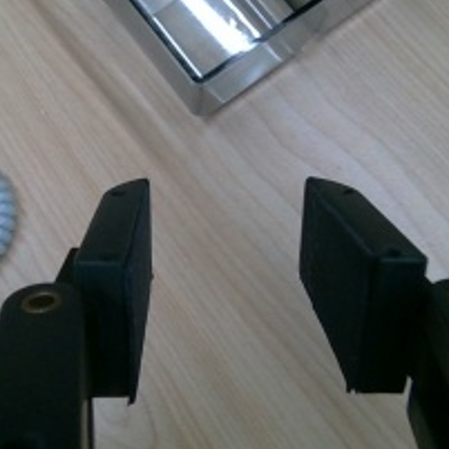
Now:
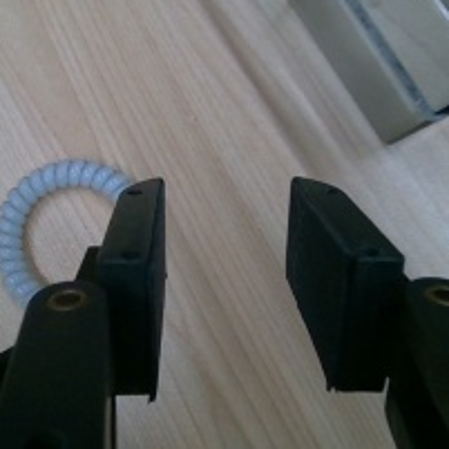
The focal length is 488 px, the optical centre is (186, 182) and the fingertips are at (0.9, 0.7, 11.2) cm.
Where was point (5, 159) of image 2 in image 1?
out of view
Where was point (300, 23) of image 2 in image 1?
[124, 28]
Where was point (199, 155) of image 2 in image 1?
[51, 142]
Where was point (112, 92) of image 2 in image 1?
out of view
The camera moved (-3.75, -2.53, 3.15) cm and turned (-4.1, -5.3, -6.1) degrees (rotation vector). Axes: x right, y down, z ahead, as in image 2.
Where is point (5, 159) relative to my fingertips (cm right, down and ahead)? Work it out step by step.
Match in image 1: out of view, so can't triangulate
Estimated depth ≈ 16.6 cm
Right of the camera = (x - centre x) · depth / focal length = (5 - 186) · 16.6 / 488 = -6.2 cm
Down from the camera = (y - centre y) · depth / focal length = (159 - 182) · 16.6 / 488 = -0.8 cm
From the fingertips = (right, down, depth) - fingertips = (-6.2, -0.8, 16.6) - (0.9, 0.7, 11.2) = (-7.1, -1.5, 5.4) cm
Between the fingers? no
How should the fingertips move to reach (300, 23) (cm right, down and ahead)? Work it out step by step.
Match in image 1: (124, 28)
Lens distortion: small
Without the rotation = (124, 28) rotated by (4.1, 5.3, 6.1) degrees = (187, -14)
Parallax in x = 187 - 300 = -113 px
Pixels from centre = 187 - 186 = 1 px
Depth = (focal length · move right - pixels from centre · move ahead) / parallax = (488 · (-3.75) - 1 · 3.15) / (-113) = (-1830 - 3.15) / (-113) = -1833.15 / (-113) = 16.2 cm
Right of the camera = (x - centre x) · depth / focal length = (300 - 186) · 16.2 / 488 = 3.8 cm
Down from the camera = (y - centre y) · depth / focal length = (23 - 182) · 16.2 / 488 = -5.3 cm
From the fingertips = (right, down, depth) - fingertips = (3.8, -5.3, 16.2) - (0.9, 0.7, 11.2) = (2.9, -6.0, 5.0) cm
Between the fingers? no
